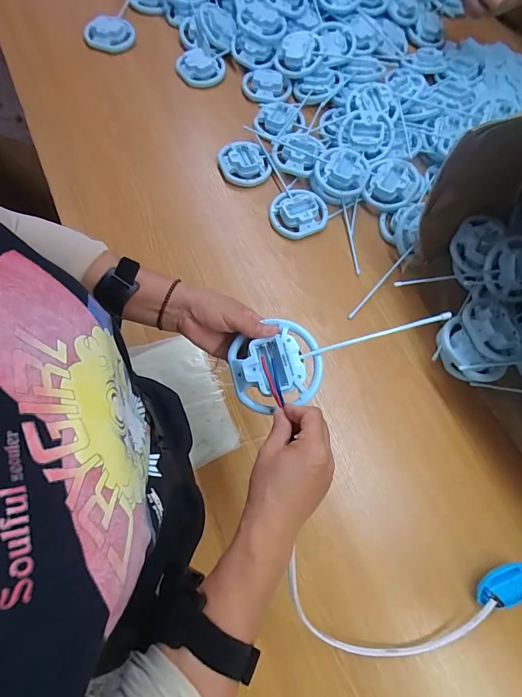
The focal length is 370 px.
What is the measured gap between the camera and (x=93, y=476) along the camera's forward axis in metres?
0.178

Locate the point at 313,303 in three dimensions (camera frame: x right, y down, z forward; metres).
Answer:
(0.090, -0.076, 0.619)

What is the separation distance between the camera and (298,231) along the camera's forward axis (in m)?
0.667

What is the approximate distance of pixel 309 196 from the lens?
2.206ft

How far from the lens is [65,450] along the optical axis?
0.177 meters

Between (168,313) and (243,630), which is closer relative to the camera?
(243,630)

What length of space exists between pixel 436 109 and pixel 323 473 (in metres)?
0.800

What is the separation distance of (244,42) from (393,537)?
1.025 m

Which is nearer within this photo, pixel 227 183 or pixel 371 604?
pixel 371 604

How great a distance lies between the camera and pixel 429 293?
66.1 cm

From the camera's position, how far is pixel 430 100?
74.4cm

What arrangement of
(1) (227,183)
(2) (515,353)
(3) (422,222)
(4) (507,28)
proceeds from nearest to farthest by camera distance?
(2) (515,353)
(3) (422,222)
(1) (227,183)
(4) (507,28)

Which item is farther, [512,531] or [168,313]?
[512,531]

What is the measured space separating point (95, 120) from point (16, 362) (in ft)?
2.480

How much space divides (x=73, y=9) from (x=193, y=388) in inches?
38.24

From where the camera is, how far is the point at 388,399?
57.3 cm

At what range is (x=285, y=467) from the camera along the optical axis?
304 millimetres

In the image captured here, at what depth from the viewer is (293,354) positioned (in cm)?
39.6

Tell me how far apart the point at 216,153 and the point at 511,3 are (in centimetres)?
68.6

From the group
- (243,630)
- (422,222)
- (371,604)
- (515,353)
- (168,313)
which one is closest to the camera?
(243,630)

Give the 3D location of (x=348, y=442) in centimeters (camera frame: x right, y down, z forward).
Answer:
(12.9, 13.9, 53.8)

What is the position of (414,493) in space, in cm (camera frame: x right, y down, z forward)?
(22.0, 20.8, 52.3)

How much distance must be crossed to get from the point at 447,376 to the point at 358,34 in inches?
32.19
